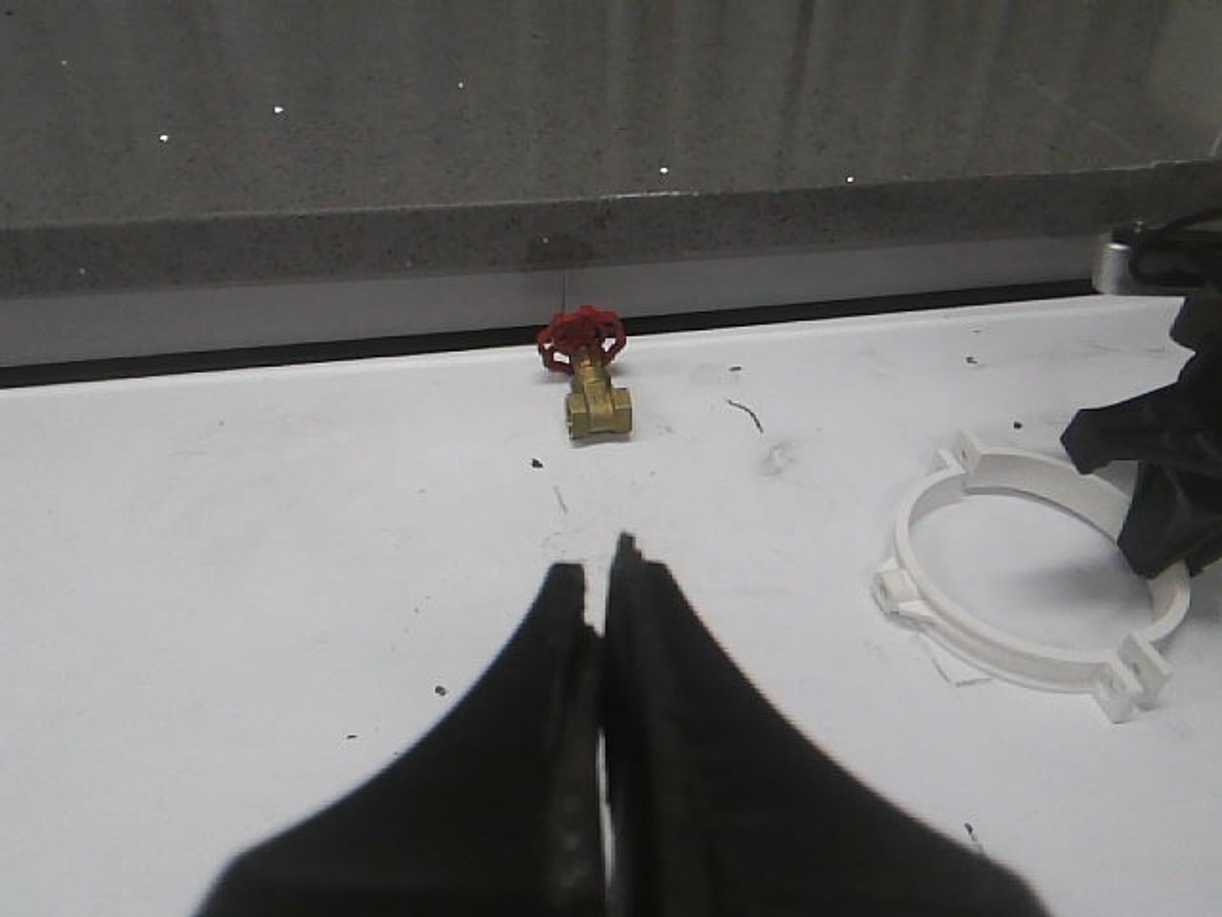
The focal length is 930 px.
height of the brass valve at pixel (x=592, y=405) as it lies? 2.6 centimeters
